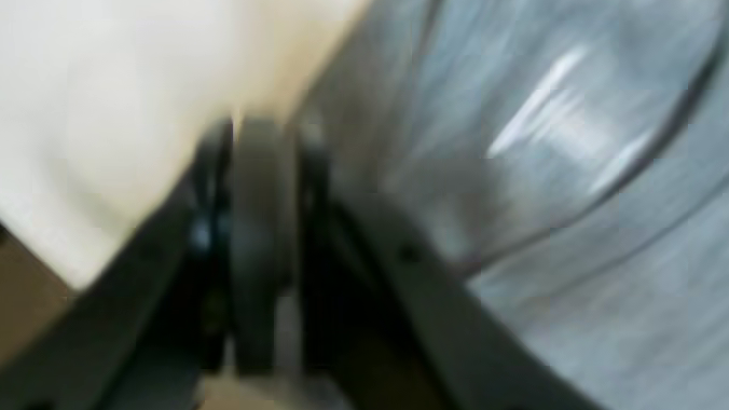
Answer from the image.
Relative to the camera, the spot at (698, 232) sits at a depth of 0.181 m.
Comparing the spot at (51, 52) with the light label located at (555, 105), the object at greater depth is the spot at (51, 52).
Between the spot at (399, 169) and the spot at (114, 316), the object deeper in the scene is the spot at (399, 169).
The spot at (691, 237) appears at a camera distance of 0.181 m.
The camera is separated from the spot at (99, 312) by 0.067 m.
